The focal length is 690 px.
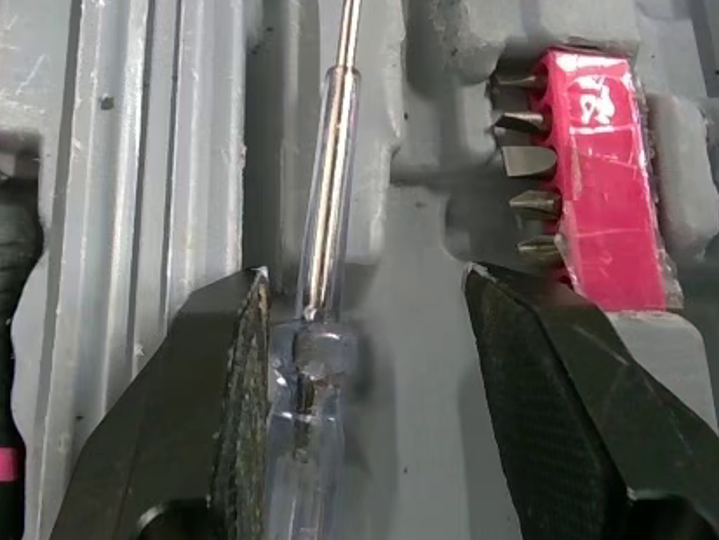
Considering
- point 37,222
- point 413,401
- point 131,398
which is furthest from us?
point 413,401

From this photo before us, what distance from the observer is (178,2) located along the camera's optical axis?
101 millimetres

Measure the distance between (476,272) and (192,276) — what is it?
41 millimetres

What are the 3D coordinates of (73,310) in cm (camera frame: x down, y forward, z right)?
(0.5, 8.9, -3.8)

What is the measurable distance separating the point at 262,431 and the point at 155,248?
0.094 ft

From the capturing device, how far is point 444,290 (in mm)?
121

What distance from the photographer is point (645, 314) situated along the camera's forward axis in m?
0.110

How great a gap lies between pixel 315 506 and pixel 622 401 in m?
0.044

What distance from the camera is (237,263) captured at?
0.099m

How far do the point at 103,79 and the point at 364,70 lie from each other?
0.040 metres

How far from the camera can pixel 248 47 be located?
0.111 metres

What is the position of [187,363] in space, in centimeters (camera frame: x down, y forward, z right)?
(1.0, 7.6, -1.9)

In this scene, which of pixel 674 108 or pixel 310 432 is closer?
pixel 310 432

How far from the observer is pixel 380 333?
0.116m

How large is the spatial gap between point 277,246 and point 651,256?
0.060 meters

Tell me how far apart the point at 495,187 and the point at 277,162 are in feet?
0.129

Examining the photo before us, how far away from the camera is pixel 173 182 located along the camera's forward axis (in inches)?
3.72

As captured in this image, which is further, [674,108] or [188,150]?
[674,108]

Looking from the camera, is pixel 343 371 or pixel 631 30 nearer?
pixel 343 371

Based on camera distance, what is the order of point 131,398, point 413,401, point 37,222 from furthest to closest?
point 413,401, point 37,222, point 131,398

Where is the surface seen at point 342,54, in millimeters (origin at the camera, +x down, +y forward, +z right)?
(-35, 108, -3)

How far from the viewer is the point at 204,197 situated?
9.7 centimetres

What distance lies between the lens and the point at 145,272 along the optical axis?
0.301ft
